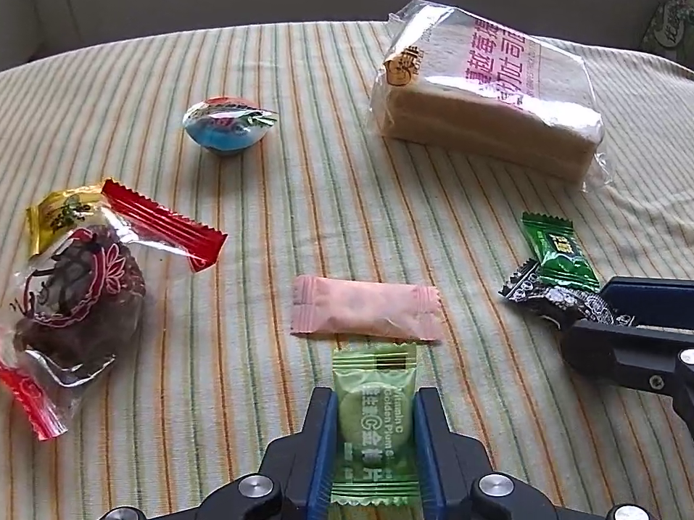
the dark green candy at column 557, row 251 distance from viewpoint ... 16.8cm.
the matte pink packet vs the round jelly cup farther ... The round jelly cup.
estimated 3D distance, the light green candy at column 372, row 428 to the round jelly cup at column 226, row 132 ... 12.9cm.
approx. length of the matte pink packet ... 5.0cm.
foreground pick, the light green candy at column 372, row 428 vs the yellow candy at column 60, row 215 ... The light green candy.
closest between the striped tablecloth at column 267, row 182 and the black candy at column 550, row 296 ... The black candy.
